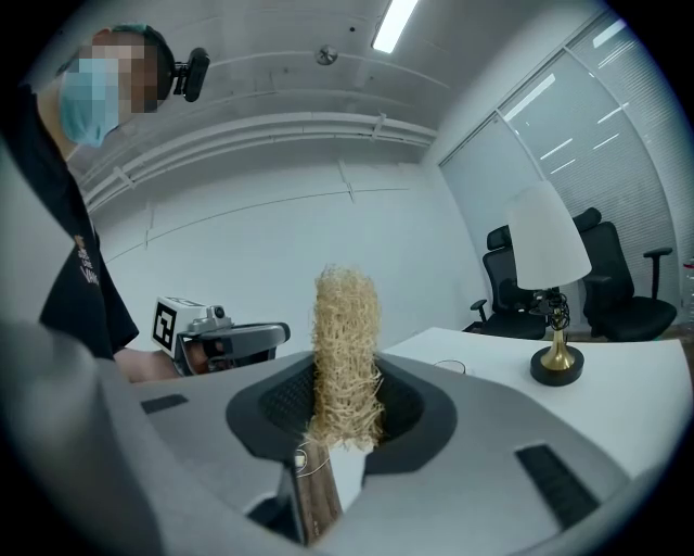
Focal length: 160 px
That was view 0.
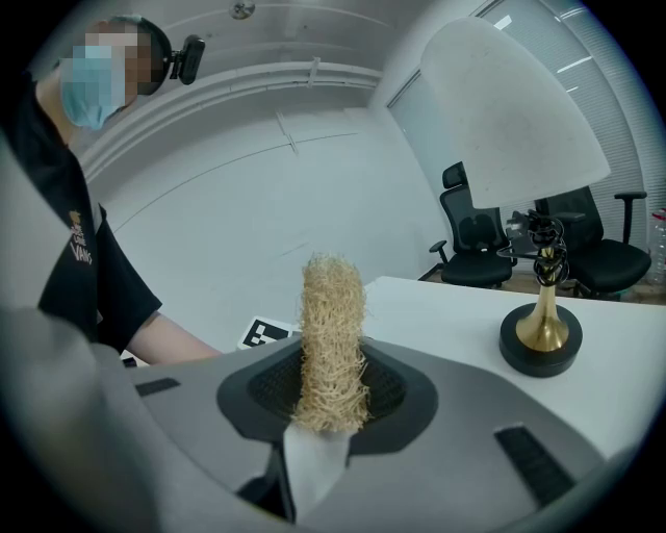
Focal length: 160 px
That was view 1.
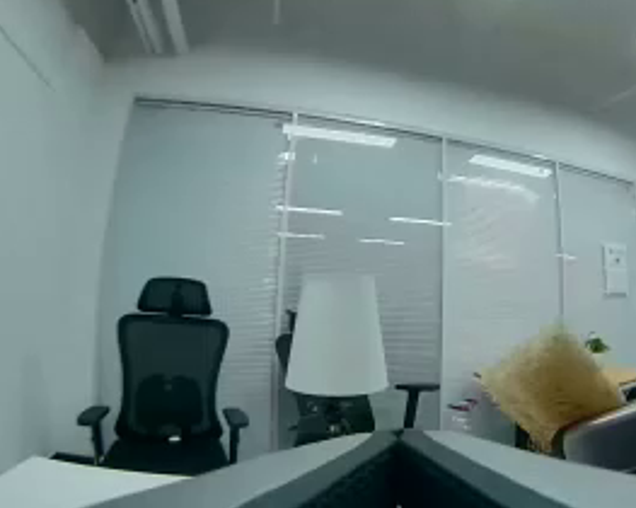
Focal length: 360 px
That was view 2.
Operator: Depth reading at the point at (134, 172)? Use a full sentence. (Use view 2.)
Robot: The estimated depth of the point at (134, 172) from the camera is 231.6 centimetres.
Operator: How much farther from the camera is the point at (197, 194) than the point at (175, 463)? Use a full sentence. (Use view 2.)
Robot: Depth-wise, the point at (197, 194) exceeds the point at (175, 463) by 95.0 centimetres.
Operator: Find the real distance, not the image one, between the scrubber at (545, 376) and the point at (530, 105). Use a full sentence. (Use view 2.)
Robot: From the scrubber at (545, 376) to the point at (530, 105) it is 341.2 centimetres.
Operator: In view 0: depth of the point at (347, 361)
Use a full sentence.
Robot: Relative to the camera, the point at (347, 361) sits at a depth of 8.4 centimetres.
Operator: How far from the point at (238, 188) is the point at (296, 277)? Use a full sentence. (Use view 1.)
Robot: The vector from the point at (296, 277) to the point at (238, 188) has a length of 105.2 centimetres.
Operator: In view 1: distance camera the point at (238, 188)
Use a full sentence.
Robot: The point at (238, 188) appears at a camera distance of 133.5 centimetres.
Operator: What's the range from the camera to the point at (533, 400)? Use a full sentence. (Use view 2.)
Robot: The point at (533, 400) appears at a camera distance of 15.1 centimetres.
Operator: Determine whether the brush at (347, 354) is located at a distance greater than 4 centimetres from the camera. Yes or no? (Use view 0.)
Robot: Yes
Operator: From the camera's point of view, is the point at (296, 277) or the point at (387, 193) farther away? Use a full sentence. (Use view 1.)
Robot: Of the point at (387, 193) and the point at (296, 277), the one sitting further away is the point at (387, 193).
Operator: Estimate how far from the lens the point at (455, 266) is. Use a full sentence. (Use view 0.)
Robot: In camera coordinates, the point at (455, 266) has a depth of 202.2 centimetres.
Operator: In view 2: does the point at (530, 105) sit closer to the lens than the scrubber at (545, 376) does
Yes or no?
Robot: No
